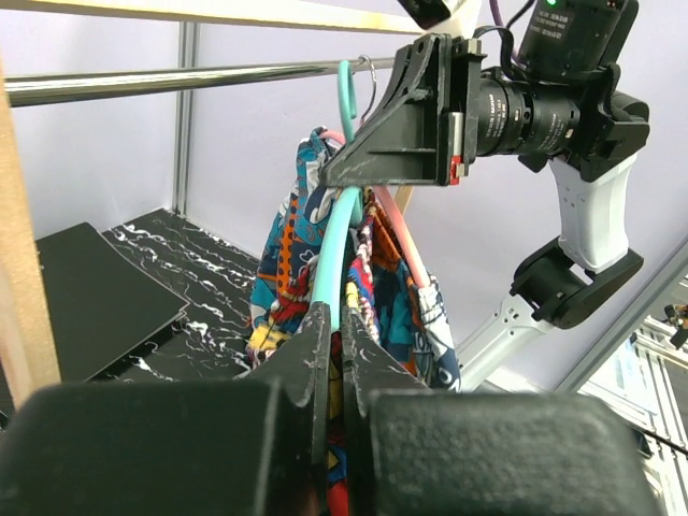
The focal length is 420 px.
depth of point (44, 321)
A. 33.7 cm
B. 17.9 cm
B
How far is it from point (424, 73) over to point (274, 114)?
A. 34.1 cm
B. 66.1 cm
B
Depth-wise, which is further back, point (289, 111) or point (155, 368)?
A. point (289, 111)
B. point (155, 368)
A
